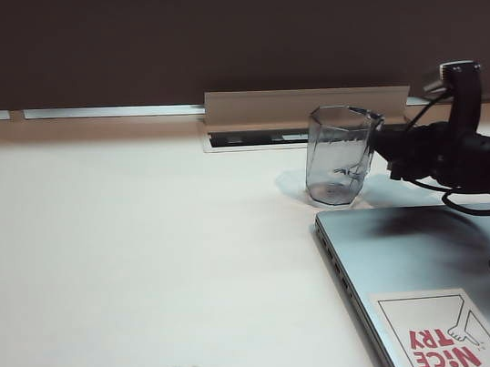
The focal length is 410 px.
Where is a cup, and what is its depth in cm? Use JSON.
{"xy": [340, 154], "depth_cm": 47.1}
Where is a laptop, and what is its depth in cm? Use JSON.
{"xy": [423, 270], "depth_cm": 39.6}
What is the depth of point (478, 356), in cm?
31.9
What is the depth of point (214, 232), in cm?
46.7
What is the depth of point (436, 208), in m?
0.483
